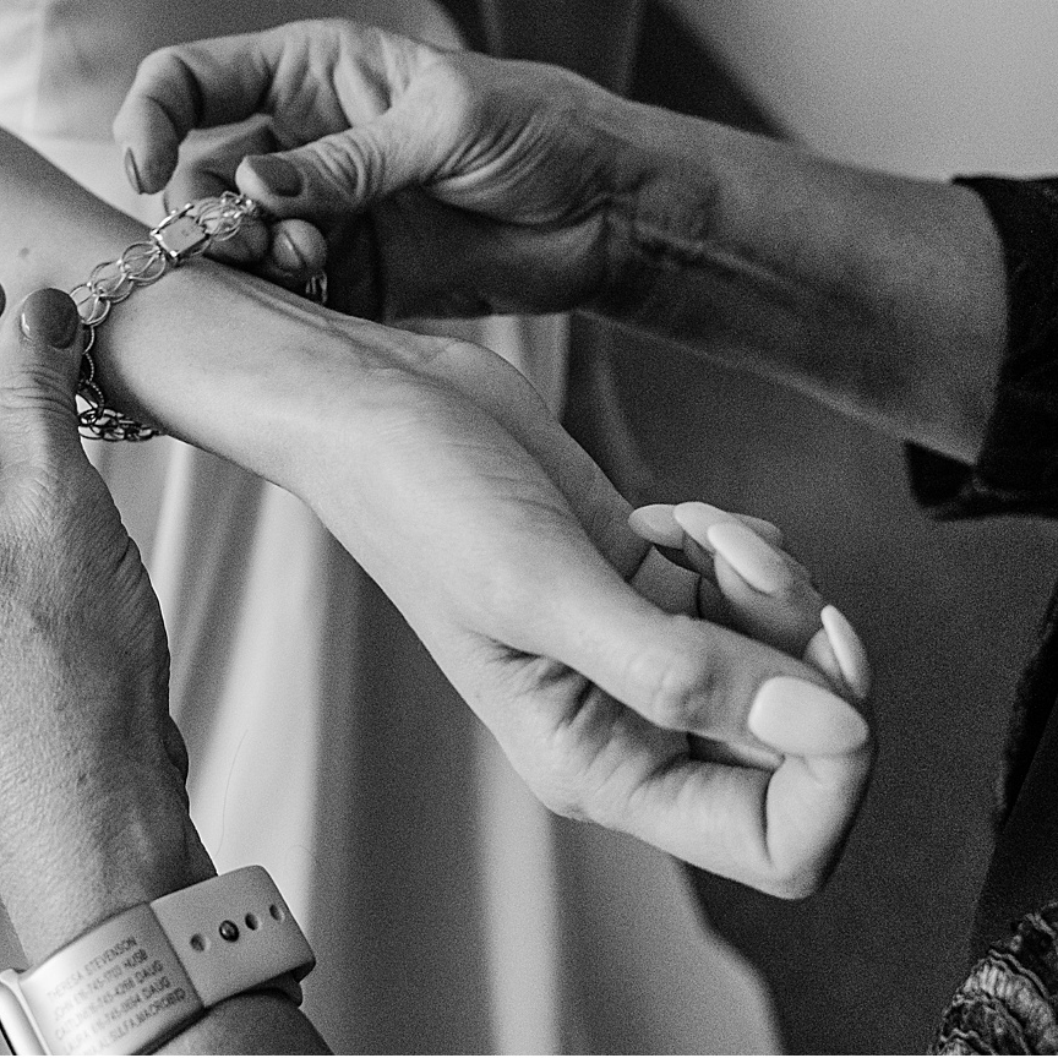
Operator: how far away is the silver charm bracelet from the camera in this shot
Answer in centimetres.
Robot: Around 61.9 cm
Operator: I'm about to grab the silver charm bracelet. How wide is it? Answer in centimetres.
Robot: Around 1.1 cm
